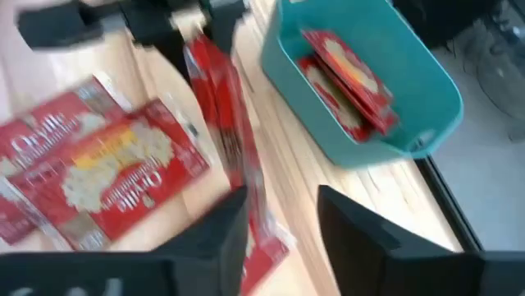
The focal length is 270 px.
Quick one: lateral offset from the jaws to the teal basket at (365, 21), in meters? Use signs: + is left.
=> -0.155
fingertips to the teal basket, forward component along the gripper's pointing direction only, in meters?
=> 0.371
In the picture from the camera on the wrist, what's the up/down difference between the teal basket and the gripper's direction line, in meters? Count up as positive.
=> +0.096
